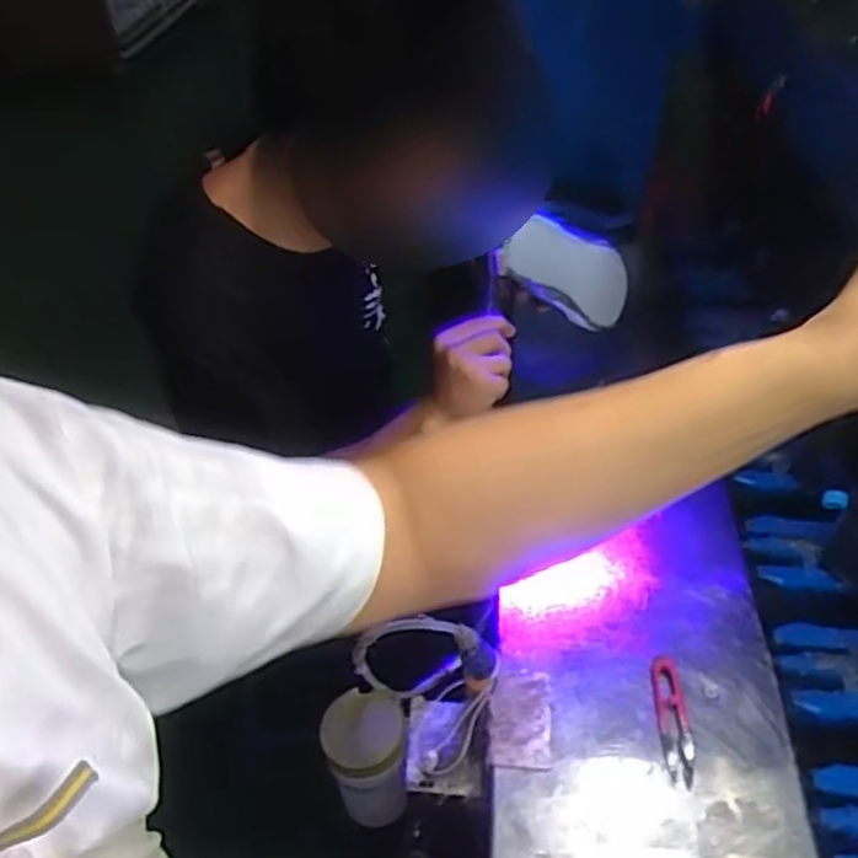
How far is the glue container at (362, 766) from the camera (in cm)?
73.7
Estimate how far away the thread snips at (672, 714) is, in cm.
65.2
